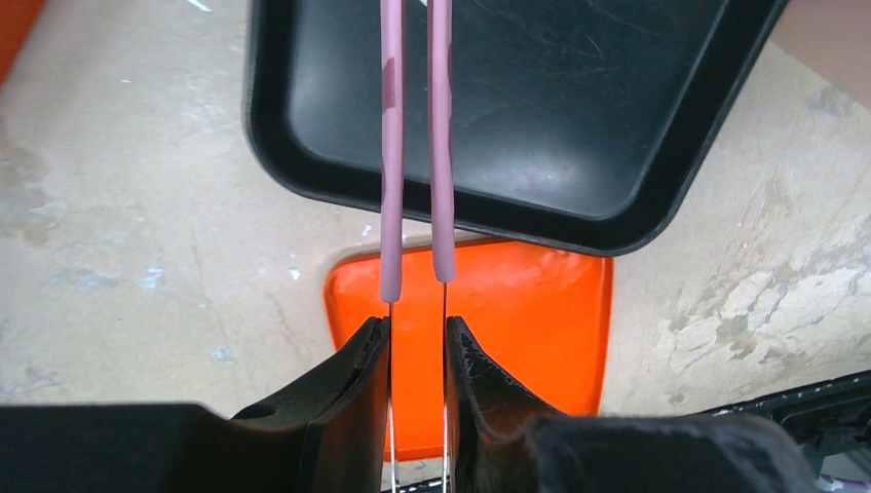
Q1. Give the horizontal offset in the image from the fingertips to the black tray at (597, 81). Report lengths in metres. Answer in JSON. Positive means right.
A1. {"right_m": 0.093}

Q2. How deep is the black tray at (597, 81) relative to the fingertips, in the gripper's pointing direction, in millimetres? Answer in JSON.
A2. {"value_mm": 149}

